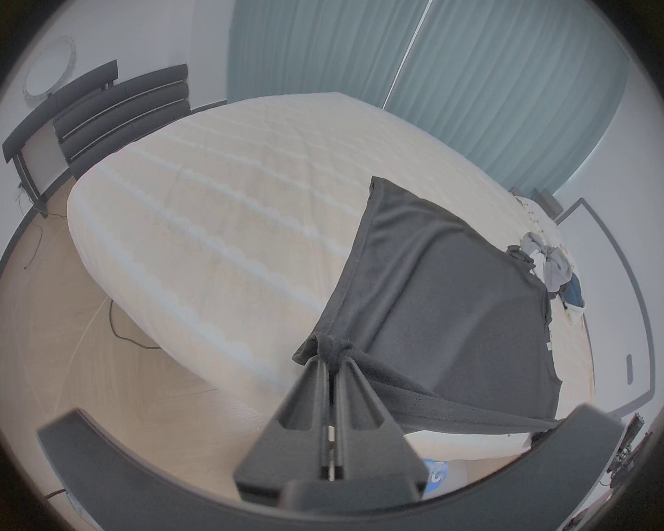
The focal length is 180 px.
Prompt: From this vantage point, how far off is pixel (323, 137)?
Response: Approx. 39.1 centimetres.

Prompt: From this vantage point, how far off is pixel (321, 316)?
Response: Approx. 17.4 centimetres.

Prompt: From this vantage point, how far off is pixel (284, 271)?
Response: Approx. 18.8 centimetres.

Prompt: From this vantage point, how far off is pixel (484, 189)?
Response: Approx. 63.3 centimetres.

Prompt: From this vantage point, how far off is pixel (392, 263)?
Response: Approx. 22.7 centimetres.

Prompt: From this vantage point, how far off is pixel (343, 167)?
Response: Approx. 33.1 centimetres.

